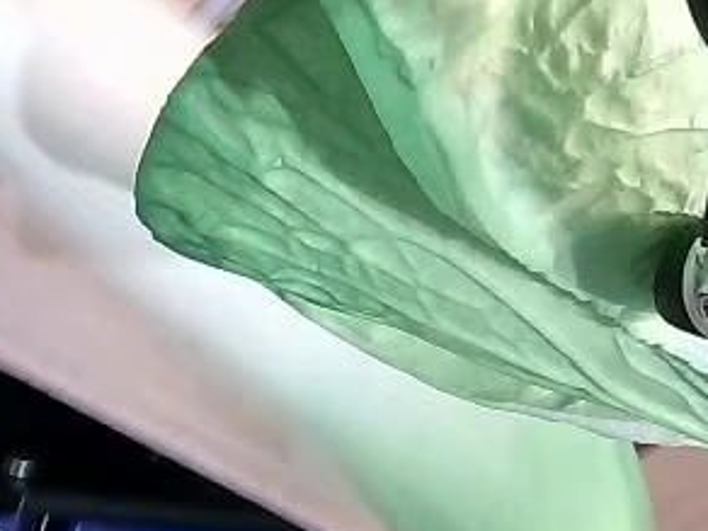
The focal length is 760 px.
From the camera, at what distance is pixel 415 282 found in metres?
0.118

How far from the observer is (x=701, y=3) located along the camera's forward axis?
65 mm

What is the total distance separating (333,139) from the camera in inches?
4.58

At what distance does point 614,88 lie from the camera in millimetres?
89
